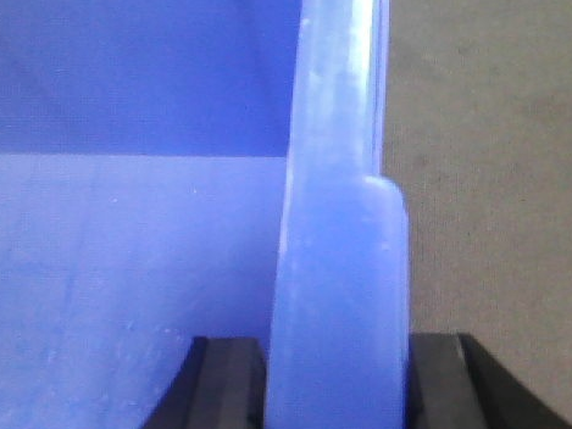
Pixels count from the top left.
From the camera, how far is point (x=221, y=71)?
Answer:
0.259 metres.
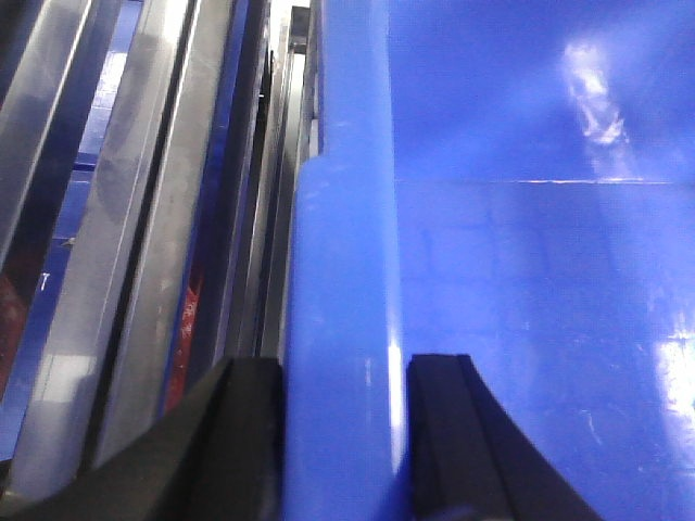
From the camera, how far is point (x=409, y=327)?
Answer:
0.276 metres.
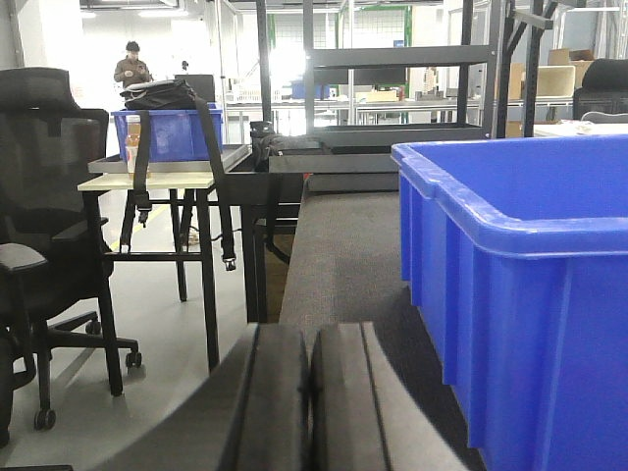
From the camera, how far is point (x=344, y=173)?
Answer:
1.134 metres.
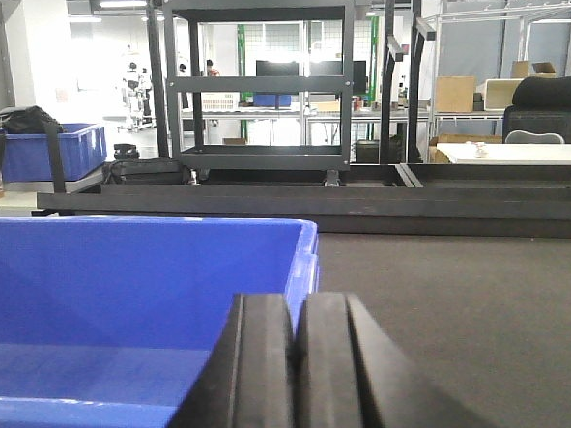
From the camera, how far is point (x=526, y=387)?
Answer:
0.536 metres.
